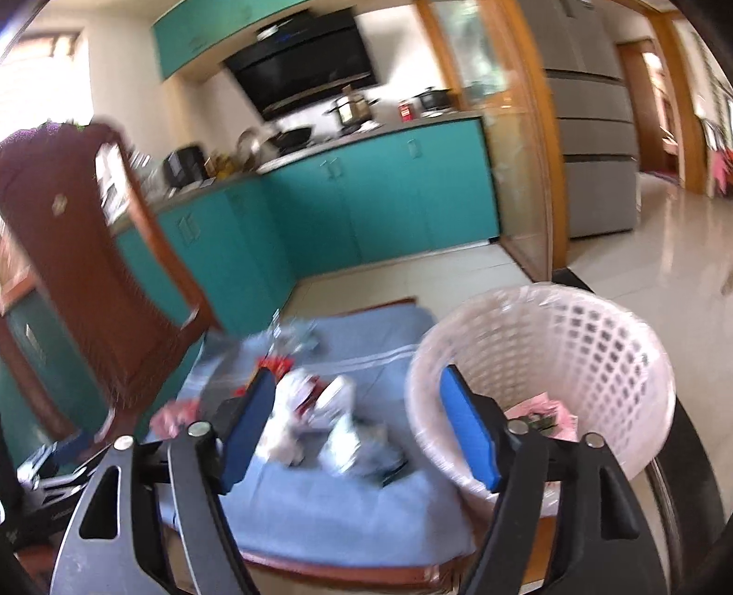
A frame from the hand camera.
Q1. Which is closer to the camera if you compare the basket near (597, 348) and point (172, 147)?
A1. The basket near (597, 348)

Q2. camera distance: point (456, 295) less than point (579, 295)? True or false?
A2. False

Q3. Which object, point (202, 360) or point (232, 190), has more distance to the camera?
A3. Point (232, 190)

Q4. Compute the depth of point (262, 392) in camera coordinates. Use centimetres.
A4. ~9.9 centimeters

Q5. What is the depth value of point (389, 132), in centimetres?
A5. ~129.7 centimeters

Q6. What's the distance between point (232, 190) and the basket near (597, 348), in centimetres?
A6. ~142.1 centimeters

